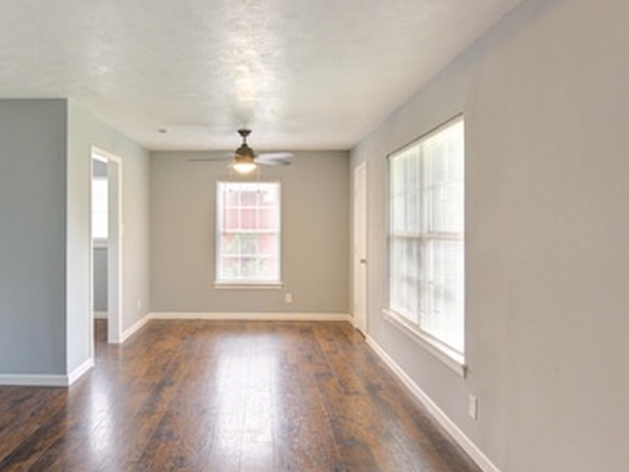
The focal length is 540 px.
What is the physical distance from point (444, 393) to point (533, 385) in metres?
1.27

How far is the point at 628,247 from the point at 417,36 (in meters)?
1.74

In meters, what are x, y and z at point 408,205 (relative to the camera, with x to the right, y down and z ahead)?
(0.83, -0.29, 5.19)

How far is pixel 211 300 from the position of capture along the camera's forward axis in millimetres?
7876

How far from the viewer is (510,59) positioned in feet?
9.49

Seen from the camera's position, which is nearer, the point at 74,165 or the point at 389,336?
the point at 74,165

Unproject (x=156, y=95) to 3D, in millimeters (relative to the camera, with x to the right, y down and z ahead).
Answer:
(-1334, -1174, 4364)

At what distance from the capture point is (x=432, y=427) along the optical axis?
390 cm

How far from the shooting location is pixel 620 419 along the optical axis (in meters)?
2.07

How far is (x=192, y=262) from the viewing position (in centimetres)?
780

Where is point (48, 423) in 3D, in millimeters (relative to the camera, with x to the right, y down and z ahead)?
(-1876, 1320, 3629)

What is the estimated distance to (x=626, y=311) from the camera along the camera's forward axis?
2.05 metres

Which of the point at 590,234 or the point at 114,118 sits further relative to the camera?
the point at 114,118

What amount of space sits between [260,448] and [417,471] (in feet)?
3.03

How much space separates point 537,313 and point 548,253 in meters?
0.30

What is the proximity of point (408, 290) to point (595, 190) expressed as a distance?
3061mm

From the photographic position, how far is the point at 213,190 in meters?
7.78

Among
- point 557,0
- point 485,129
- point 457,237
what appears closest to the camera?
point 557,0

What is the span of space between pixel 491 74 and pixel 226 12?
1492 mm

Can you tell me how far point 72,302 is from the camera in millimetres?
4596

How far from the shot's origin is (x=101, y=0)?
249 centimetres

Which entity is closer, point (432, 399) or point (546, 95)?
point (546, 95)

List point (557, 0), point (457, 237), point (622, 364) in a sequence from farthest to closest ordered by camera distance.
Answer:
1. point (457, 237)
2. point (557, 0)
3. point (622, 364)
